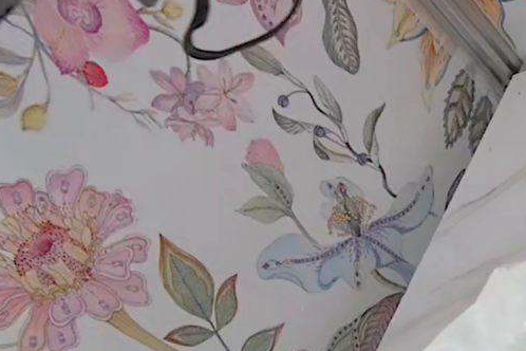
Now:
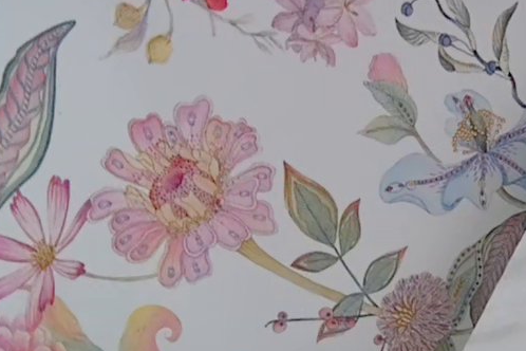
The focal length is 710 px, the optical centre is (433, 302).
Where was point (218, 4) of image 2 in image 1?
[97, 81]
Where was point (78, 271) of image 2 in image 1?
out of view
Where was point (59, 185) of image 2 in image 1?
out of view
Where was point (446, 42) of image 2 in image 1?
[320, 133]
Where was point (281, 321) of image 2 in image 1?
out of view
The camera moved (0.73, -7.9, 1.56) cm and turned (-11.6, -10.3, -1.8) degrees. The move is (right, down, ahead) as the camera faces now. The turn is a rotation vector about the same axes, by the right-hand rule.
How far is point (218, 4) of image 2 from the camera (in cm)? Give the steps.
Same point in image 1: (97, 81)
Lens distortion: small, but non-square pixels can throw off triangulation
Depth by eye ≈ 60.0 cm
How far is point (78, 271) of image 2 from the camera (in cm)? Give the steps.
Same point in image 1: out of view, so can't triangulate
Depth by eye ≈ 59.4 cm
